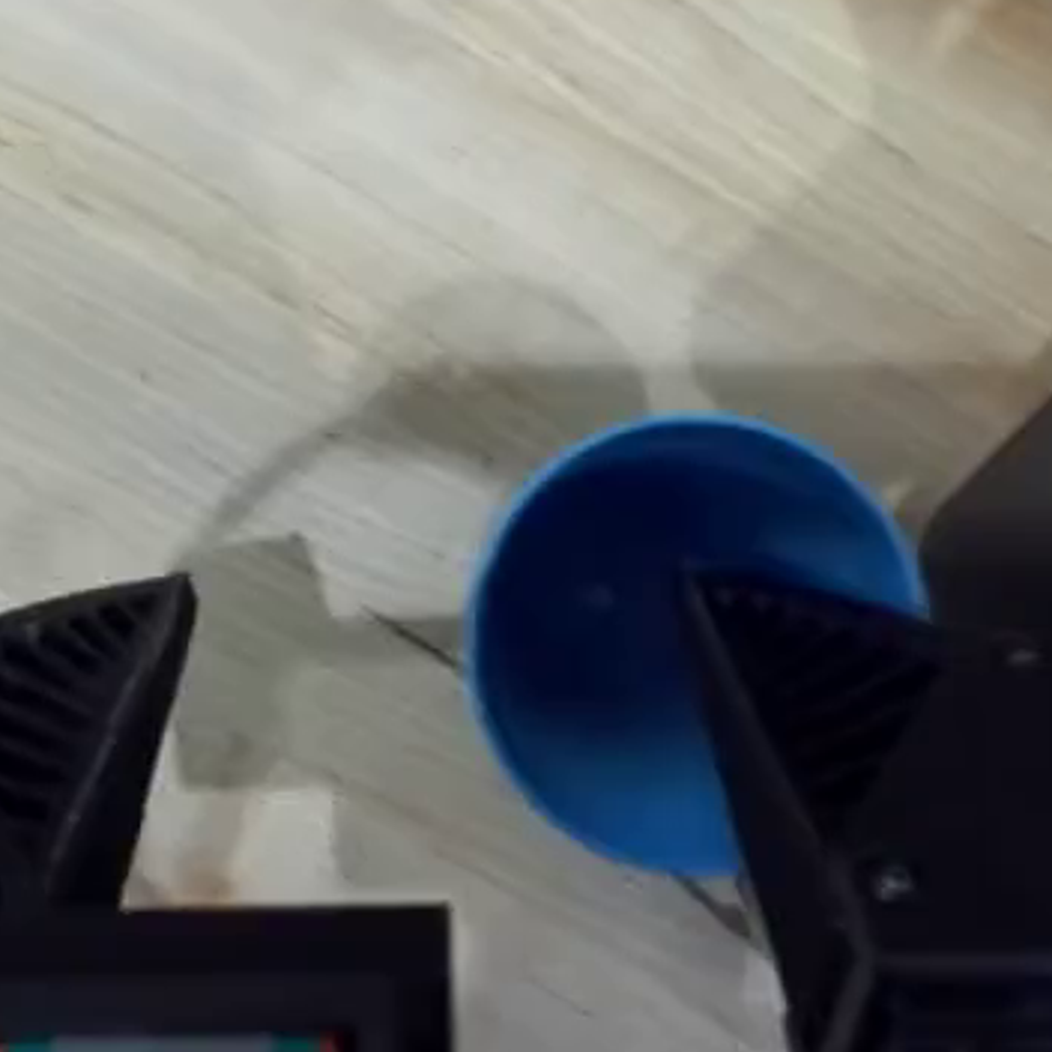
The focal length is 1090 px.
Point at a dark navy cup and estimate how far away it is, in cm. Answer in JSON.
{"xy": [593, 661], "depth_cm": 26.2}
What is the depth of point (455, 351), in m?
0.285
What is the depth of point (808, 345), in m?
0.282
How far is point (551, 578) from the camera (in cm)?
26.8
